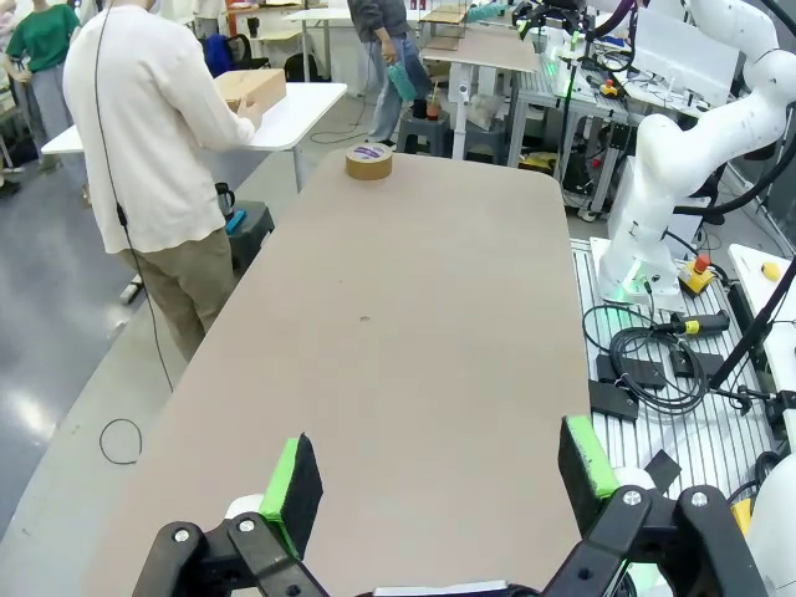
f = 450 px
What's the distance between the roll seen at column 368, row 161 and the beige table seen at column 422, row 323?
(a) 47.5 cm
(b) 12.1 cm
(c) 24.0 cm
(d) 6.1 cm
a
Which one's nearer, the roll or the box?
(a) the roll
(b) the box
a
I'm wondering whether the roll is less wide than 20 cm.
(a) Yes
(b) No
a
